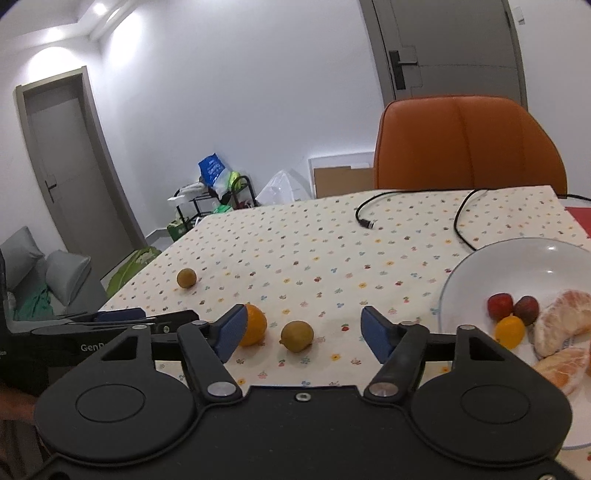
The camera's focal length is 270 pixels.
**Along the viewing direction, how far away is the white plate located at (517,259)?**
8.0 in.

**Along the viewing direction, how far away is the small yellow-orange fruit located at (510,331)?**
5.9 in.

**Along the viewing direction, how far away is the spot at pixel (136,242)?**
98.2 in.

